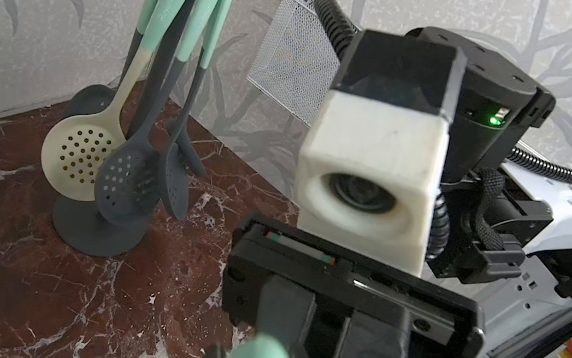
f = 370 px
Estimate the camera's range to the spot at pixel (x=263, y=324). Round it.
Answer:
Roughly 5 inches from the viewpoint.
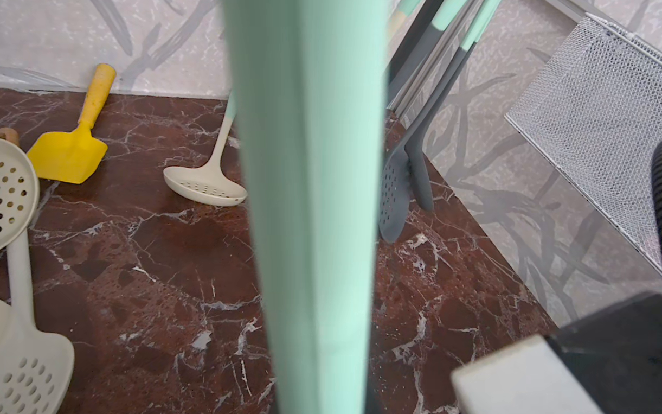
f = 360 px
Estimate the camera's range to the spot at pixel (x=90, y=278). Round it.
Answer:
Roughly 15 inches from the viewpoint.
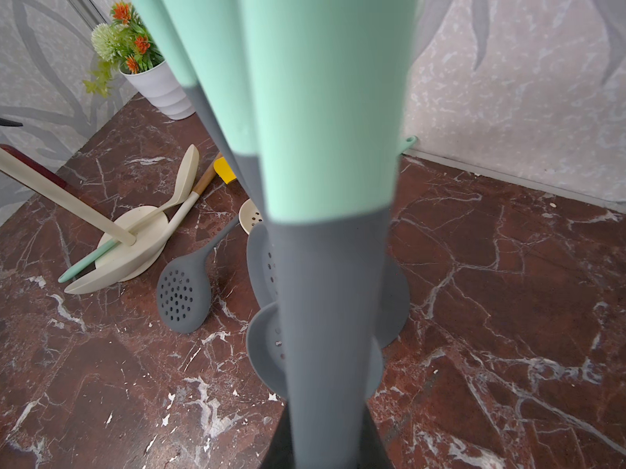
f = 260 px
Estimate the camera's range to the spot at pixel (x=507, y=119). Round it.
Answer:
Roughly 14 inches from the viewpoint.
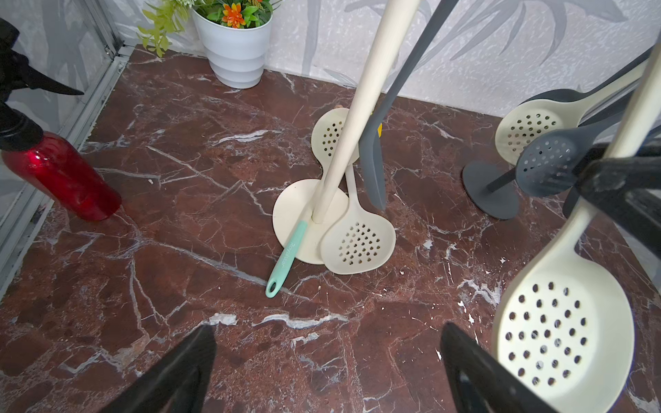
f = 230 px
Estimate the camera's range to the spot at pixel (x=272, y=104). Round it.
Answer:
Roughly 18 inches from the viewpoint.
